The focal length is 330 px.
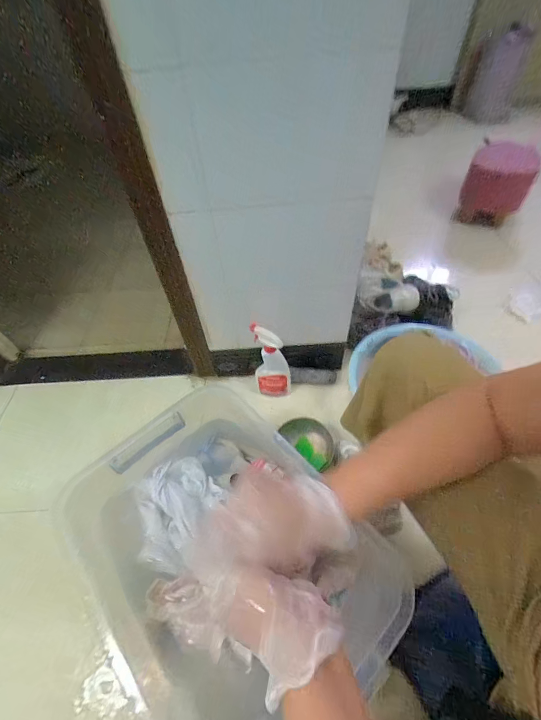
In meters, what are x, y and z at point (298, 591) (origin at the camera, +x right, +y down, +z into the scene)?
(0.020, 0.170, 0.239)

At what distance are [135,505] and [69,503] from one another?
4.07 inches

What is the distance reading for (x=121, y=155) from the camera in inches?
21.40

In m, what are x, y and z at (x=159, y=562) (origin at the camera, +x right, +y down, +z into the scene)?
(-0.181, 0.330, 0.531)

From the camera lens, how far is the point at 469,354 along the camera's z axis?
2.730ft

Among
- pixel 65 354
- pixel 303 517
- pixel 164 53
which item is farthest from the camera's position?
pixel 65 354

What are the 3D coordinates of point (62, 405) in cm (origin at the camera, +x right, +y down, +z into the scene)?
(-59.4, 13.2, 93.4)

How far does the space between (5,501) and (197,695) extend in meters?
0.68

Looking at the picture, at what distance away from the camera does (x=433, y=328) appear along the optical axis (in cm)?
91.0

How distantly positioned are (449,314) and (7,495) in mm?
1330

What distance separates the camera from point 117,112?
0.49 m

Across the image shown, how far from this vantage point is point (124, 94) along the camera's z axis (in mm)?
461

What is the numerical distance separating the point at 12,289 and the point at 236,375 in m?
0.73

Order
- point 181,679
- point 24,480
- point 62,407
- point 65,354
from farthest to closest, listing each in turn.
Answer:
point 65,354 → point 62,407 → point 24,480 → point 181,679

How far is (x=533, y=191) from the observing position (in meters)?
1.41

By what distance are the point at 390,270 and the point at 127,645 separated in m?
1.16

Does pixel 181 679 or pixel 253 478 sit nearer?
pixel 253 478

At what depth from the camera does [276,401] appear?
0.93 m

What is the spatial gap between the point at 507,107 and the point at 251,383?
1.81 meters

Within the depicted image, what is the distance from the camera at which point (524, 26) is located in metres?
1.09

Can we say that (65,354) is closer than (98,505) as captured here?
No

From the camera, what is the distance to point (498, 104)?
1454mm
